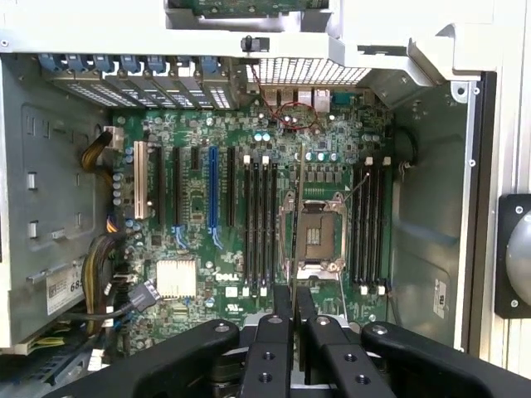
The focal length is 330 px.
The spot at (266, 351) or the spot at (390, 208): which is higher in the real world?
the spot at (266, 351)
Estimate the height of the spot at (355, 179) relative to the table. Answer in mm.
around 16 mm
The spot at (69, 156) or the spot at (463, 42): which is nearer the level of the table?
the spot at (69, 156)
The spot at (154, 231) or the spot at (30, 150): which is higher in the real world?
the spot at (30, 150)
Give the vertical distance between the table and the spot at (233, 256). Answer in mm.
around 0 mm
